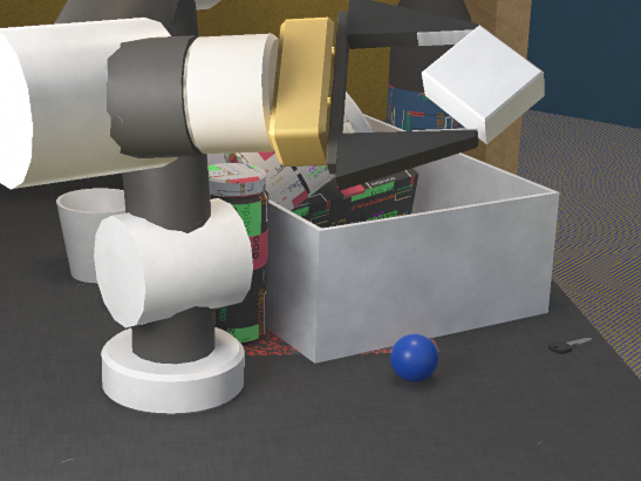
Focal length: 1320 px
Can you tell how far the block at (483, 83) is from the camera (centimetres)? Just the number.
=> 70.1
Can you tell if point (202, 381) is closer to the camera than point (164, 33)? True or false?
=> False.
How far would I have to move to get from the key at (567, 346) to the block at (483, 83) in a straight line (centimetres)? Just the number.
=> 52.7
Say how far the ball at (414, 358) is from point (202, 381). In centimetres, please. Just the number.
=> 17.9
